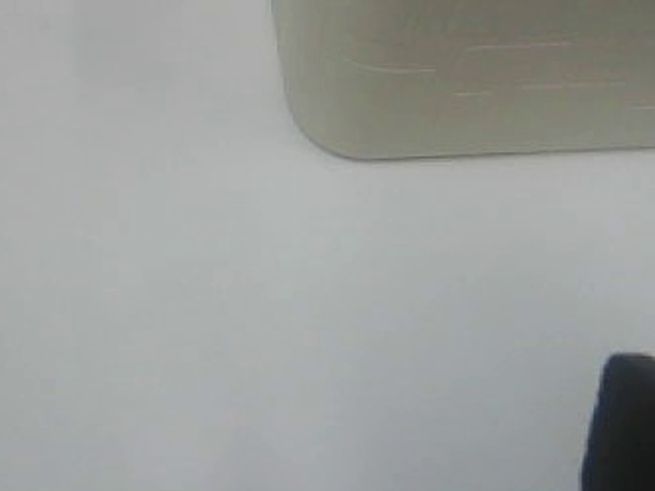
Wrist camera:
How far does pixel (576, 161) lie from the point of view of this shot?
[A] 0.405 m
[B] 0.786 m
[A]
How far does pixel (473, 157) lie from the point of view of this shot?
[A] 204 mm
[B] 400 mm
[B]
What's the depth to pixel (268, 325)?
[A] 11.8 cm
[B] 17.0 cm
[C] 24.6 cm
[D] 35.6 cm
[D]
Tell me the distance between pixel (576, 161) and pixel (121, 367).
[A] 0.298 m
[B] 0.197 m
[B]
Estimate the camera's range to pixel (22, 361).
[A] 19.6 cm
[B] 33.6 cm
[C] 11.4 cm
[B]
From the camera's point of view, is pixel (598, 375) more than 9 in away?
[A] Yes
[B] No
[A]
